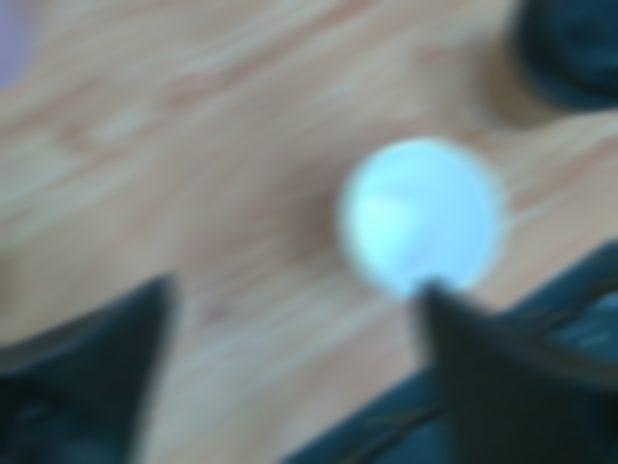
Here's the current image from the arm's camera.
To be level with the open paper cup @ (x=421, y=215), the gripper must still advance 13.4 cm.
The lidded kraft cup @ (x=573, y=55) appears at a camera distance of 23.5 cm.
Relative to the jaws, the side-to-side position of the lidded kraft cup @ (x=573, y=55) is 15.4 cm right.
